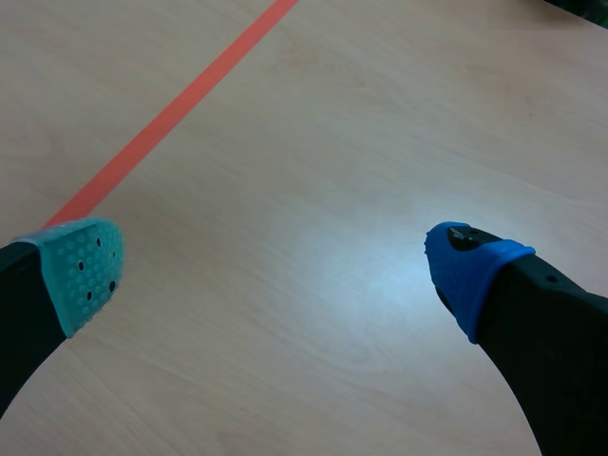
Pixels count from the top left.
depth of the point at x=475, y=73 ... 41.0cm.
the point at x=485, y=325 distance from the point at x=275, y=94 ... 32.4cm.
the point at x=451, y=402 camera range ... 26.8cm.
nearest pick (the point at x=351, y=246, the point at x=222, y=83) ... The point at x=351, y=246.
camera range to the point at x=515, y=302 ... 8.0cm.
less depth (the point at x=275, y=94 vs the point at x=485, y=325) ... The point at x=485, y=325.
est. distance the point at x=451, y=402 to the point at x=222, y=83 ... 34.5cm.
